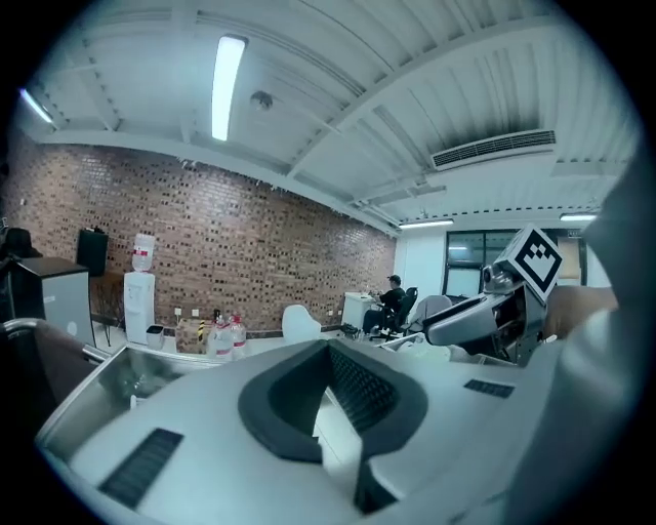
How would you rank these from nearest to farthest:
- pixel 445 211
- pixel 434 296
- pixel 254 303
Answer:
pixel 434 296 < pixel 254 303 < pixel 445 211

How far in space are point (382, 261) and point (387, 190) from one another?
2.884 metres

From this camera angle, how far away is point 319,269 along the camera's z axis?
3.770 metres

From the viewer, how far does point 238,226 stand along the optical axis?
261.1cm

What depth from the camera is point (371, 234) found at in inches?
192.96

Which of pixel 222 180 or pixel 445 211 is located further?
pixel 445 211

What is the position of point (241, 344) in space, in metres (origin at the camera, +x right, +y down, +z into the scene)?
(-1.465, 1.372, 2.066)

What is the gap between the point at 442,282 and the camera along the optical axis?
4.129 metres

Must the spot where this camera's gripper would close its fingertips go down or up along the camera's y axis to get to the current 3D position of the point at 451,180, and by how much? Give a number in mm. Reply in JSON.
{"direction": "up", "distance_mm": 1325}

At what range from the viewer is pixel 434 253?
4424 mm

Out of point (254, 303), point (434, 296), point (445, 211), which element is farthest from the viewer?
point (445, 211)

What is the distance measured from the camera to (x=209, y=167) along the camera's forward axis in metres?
2.172

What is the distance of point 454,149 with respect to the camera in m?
1.466

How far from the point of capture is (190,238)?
210.3 cm

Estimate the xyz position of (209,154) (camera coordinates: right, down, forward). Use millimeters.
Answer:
(-2341, -2002, 2102)

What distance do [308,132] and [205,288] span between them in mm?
3259

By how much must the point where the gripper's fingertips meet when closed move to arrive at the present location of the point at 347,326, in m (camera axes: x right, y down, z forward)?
(0.441, 1.896, 4.066)

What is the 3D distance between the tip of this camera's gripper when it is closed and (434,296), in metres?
2.750

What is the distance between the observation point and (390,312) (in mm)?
3620

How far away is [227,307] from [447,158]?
442.9cm

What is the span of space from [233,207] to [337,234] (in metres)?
2.563

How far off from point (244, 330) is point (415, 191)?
4296mm

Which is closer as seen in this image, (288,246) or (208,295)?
(208,295)

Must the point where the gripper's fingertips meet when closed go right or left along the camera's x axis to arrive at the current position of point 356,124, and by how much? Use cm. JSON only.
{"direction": "right", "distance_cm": 34.1}

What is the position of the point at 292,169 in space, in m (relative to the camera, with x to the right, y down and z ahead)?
(-0.818, -1.842, 2.836)

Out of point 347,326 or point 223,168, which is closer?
point 223,168

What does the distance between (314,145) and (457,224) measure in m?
4.554
